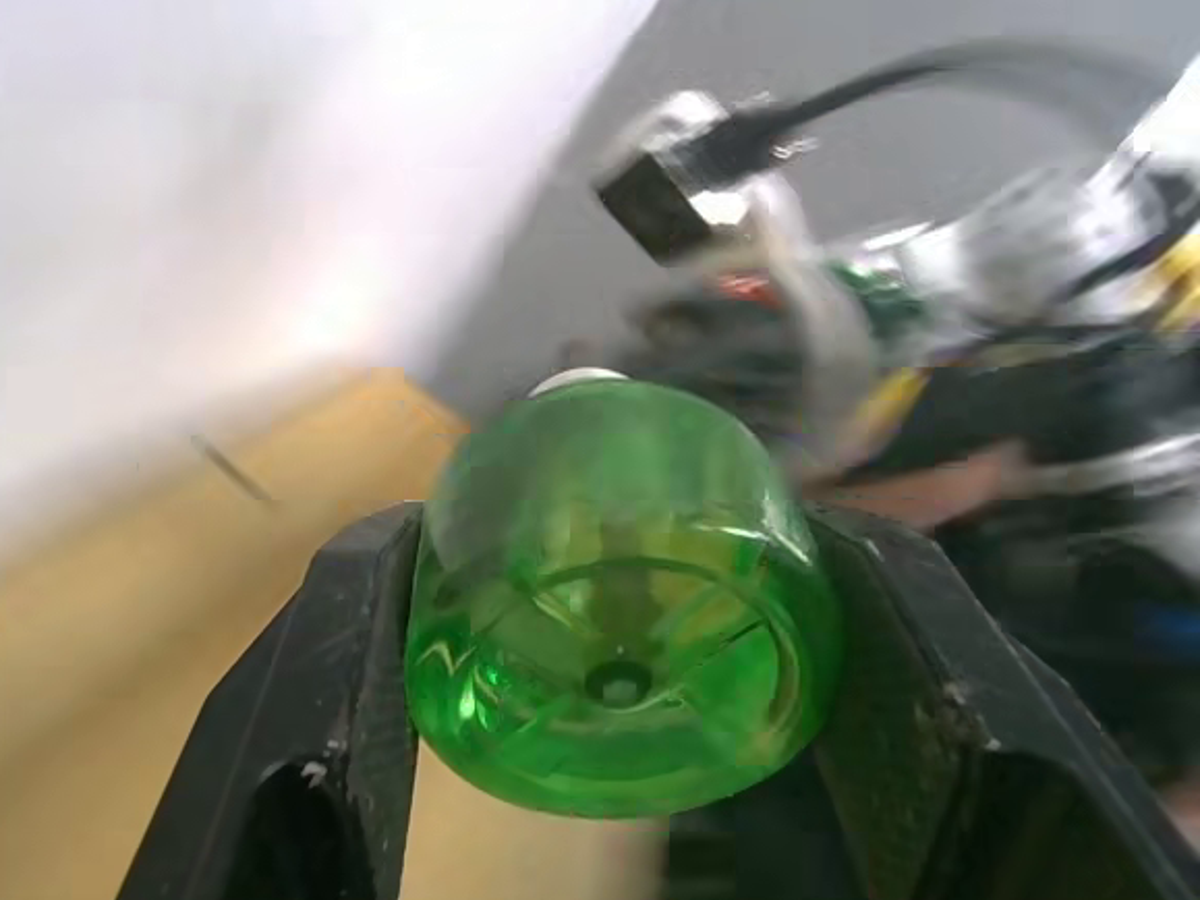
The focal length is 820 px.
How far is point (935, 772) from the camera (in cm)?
6.2
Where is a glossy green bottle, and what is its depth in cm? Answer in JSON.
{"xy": [604, 602], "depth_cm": 7.2}
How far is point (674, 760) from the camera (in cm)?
8.2
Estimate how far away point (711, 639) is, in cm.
7.5
